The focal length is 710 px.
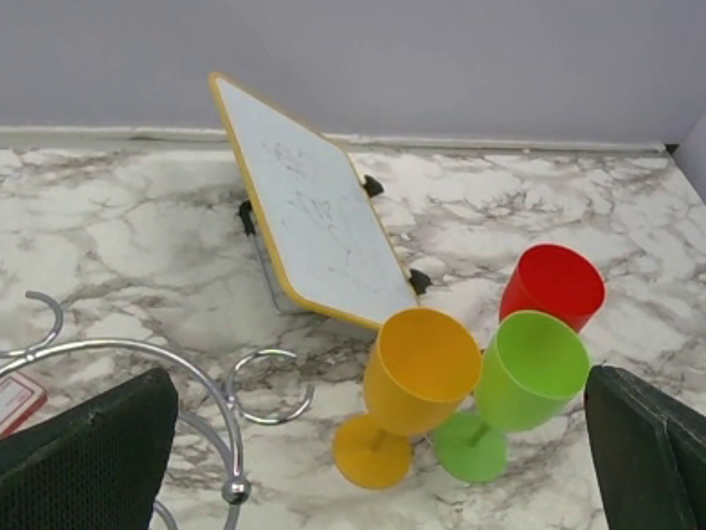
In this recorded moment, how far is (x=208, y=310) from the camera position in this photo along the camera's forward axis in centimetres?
70.5

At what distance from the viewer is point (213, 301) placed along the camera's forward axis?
0.712m

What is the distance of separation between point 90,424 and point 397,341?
0.447 meters

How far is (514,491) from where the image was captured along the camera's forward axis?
2.121ft

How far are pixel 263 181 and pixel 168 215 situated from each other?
0.172 meters

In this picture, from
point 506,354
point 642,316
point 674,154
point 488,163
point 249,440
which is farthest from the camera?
point 674,154

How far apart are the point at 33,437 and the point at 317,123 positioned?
834 mm

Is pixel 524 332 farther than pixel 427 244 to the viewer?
No

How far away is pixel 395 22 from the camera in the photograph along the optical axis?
825mm

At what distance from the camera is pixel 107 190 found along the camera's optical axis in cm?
77.6

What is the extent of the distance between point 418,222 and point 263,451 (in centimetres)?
35.4

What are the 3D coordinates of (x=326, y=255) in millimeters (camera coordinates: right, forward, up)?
(-23, 647, 9)

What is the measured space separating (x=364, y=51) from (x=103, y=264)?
1.258 ft

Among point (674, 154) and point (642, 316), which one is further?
point (674, 154)

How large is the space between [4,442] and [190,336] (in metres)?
0.587

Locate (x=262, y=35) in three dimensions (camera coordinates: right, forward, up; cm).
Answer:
(-9.8, 79.8, 25.2)

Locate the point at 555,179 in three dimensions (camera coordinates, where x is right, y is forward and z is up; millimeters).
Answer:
(286, 979, 120)

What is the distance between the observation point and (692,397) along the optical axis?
773 millimetres

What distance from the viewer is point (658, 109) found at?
104.9cm

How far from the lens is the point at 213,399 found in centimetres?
64.4

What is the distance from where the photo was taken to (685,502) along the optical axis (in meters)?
0.093

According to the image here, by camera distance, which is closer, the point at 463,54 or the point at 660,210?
the point at 463,54

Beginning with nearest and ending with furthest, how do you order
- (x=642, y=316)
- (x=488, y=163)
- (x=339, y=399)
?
(x=339, y=399)
(x=642, y=316)
(x=488, y=163)
